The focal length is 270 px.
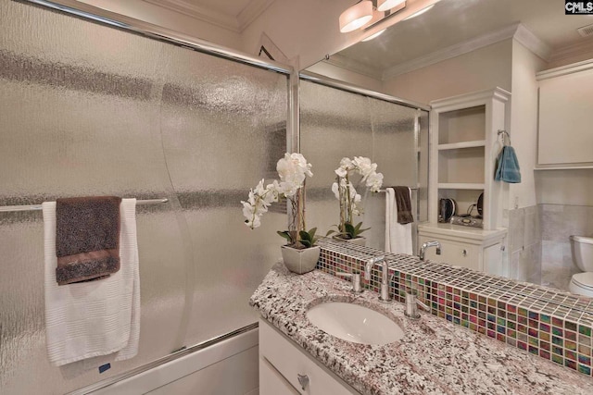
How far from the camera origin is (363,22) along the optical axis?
121 cm

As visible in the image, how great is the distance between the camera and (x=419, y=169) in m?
1.04

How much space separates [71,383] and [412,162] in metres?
1.60

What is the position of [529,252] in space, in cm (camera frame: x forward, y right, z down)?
(77, 67, 16)

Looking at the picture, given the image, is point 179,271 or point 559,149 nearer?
point 559,149

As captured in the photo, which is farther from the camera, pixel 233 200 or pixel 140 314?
pixel 233 200

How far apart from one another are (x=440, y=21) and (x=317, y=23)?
727mm

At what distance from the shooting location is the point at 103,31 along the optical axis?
1056 millimetres

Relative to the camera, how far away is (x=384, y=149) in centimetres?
123

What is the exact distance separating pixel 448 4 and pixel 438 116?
0.38m

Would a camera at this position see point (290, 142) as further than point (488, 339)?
Yes

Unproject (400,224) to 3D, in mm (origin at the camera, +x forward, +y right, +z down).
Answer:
(1138, 442, 114)

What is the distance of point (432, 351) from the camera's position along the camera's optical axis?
66 centimetres

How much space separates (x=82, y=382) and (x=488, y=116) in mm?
1770

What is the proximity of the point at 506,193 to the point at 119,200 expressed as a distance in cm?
134

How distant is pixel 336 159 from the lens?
55.9 inches

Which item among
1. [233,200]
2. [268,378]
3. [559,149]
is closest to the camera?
[559,149]

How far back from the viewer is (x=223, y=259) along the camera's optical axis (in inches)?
53.7

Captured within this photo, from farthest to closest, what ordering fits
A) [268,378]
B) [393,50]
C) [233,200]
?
[233,200] > [393,50] > [268,378]

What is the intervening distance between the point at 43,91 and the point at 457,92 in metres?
1.45

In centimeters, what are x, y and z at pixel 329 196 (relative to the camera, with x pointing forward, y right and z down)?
(145, 18, 0)

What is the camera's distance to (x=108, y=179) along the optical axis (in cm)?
108

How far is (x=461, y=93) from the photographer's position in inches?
35.3
